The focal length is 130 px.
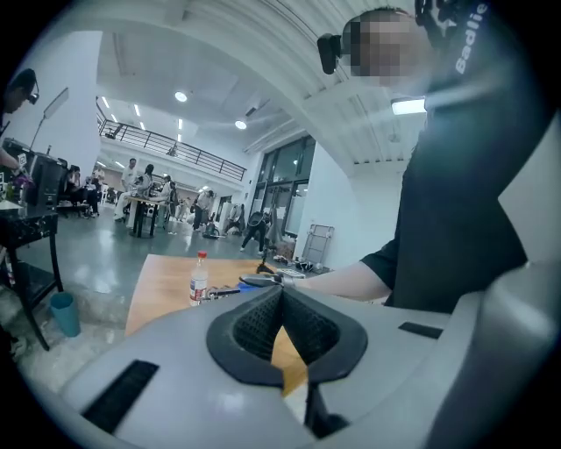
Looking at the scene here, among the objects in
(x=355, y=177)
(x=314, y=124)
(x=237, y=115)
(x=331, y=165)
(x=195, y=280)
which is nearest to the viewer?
(x=195, y=280)

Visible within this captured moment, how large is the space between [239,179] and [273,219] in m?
6.13

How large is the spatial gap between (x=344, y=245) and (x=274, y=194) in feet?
11.37

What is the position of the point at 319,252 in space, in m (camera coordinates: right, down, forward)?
(0.908, 0.690, 3.068)

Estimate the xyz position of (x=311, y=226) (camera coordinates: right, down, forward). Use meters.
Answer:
(0.780, 0.085, 3.387)

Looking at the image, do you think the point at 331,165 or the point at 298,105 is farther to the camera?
the point at 331,165

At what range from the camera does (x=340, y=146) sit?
216.0 cm

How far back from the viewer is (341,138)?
2.00 meters

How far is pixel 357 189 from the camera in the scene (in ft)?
8.91

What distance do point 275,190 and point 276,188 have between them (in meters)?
0.08

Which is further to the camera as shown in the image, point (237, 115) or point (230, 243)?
point (237, 115)

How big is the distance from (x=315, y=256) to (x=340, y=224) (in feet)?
3.17

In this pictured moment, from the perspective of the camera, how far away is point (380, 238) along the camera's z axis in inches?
88.44

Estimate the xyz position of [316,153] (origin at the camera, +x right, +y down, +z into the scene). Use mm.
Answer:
(1047, -2149, 3689)

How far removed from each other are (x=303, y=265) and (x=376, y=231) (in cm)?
171.8

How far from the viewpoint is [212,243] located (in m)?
3.16

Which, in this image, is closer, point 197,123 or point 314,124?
point 314,124

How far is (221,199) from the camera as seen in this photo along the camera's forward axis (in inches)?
295.67

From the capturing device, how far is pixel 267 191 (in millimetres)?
5688

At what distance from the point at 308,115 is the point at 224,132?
5.71 meters

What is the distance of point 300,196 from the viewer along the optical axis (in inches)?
173.26

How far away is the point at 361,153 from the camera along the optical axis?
222.1 cm

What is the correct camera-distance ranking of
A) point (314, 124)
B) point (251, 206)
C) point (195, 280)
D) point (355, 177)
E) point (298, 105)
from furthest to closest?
point (251, 206) > point (355, 177) > point (314, 124) > point (298, 105) > point (195, 280)
